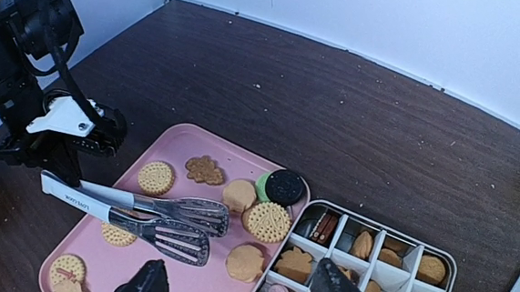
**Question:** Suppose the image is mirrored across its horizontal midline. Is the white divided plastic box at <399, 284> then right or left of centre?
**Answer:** Right

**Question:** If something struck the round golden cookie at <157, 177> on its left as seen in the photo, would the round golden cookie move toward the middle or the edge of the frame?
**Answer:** The middle

